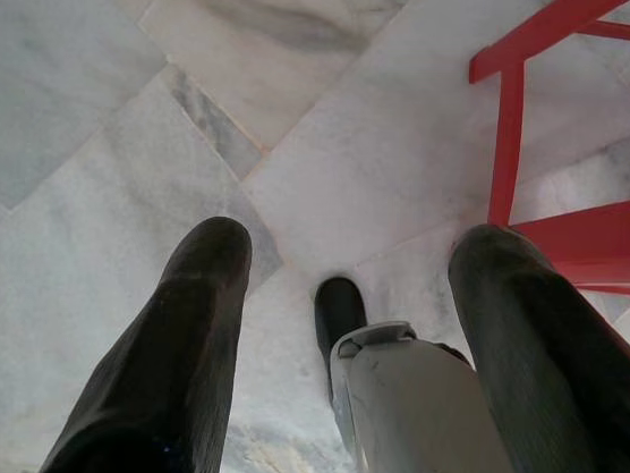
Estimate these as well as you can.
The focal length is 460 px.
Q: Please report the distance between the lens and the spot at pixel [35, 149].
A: 68.3 cm
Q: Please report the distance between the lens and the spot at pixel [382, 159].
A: 67.9 cm
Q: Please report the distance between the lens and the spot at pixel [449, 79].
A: 68.3 cm
